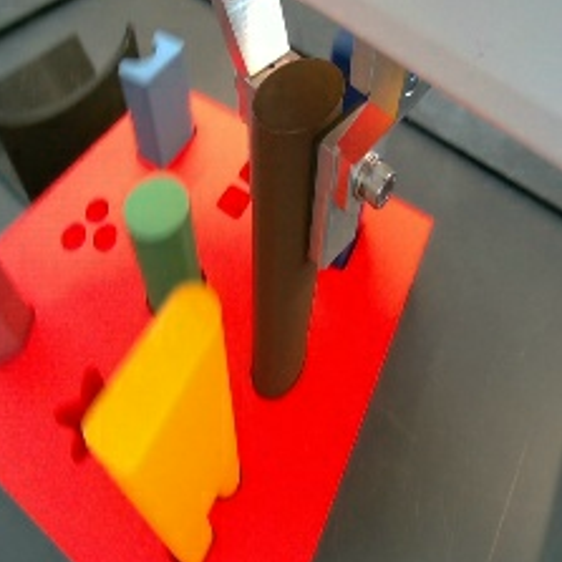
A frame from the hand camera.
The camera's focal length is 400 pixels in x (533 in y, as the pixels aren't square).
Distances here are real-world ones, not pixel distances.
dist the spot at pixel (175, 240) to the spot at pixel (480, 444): 20.4 cm.
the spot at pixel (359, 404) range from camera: 20.1 cm.
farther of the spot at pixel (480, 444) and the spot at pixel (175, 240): The spot at pixel (480, 444).
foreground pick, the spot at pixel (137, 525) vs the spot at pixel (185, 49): The spot at pixel (137, 525).
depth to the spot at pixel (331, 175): 11.0 cm.
